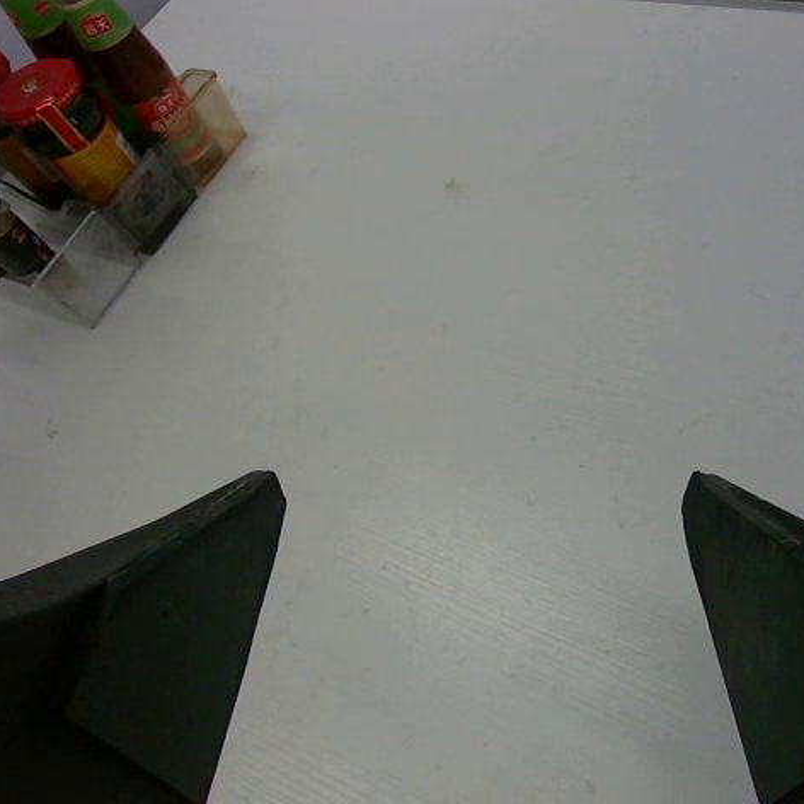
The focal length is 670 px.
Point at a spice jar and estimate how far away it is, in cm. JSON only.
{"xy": [62, 121], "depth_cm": 46.9}
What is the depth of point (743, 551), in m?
0.112
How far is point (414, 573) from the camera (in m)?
0.382
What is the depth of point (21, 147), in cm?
53.0
